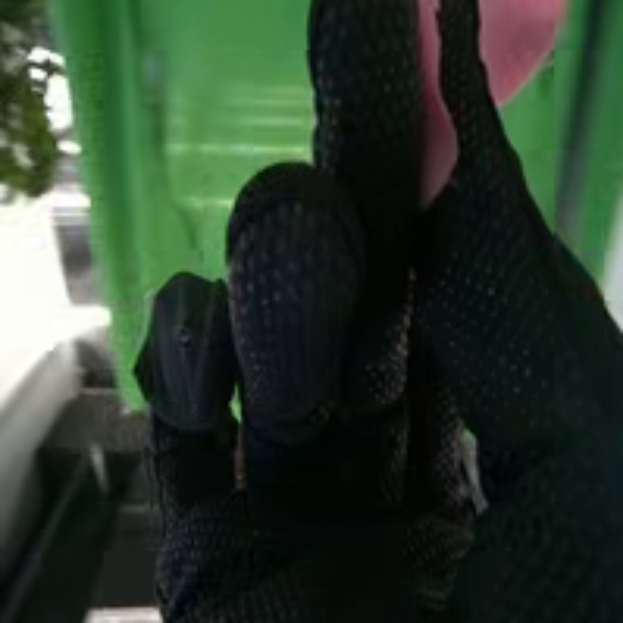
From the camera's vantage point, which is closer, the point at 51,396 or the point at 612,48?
the point at 612,48

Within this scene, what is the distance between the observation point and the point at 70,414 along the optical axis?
2.995 m

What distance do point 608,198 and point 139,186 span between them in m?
1.450

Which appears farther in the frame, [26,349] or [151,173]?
[26,349]

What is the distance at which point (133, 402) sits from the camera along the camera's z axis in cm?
139.3

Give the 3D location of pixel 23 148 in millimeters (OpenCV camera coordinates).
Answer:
(-1923, -612, 2302)

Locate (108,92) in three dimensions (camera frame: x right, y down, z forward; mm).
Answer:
(-645, -391, 1096)

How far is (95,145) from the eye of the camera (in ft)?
3.687

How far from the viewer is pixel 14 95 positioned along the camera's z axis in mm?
2209

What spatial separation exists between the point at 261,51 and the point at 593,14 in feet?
3.049

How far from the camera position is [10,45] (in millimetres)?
2142

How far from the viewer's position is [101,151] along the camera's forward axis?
1133 mm

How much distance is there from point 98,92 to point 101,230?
0.856 feet

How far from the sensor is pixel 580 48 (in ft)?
3.231

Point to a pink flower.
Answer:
(524, 20)

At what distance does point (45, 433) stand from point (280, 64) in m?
2.901

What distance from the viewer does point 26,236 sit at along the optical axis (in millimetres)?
2703
